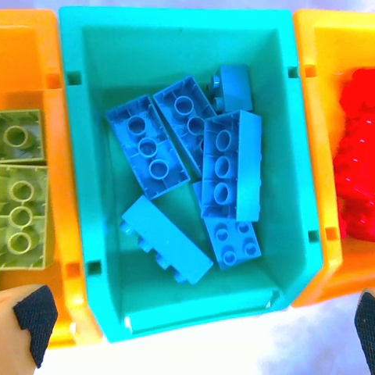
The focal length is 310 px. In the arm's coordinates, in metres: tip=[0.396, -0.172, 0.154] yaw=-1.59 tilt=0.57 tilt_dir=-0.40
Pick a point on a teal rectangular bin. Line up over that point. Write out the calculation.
Teal rectangular bin: pixel (89, 195)
Where the gripper would land: (166, 255)
Offset right in the picture ≈ -0.042 m
Offset up in the picture ≈ 0.035 m
Picture right, in the arm's axes = (cos(yaw), sin(yaw)) = (cos(-1.59), sin(-1.59)) = (-0.019, -1.000)
Picture up, in the arm's axes = (-sin(yaw), cos(yaw)) = (1.000, -0.019)
Move = offset right · picture right + offset up · picture up = -0.042 · (-0.019, -1.000) + 0.035 · (1.000, -0.019) = (0.036, 0.041) m
Target = tip + move = (0.396, -0.172) + (0.036, 0.041) = (0.432, -0.131) m
Length of the move = √(0.036² + 0.041²) = 0.055 m
Lined up before the move (within 0.02 m)? 0.055 ≥ 0.02, so no
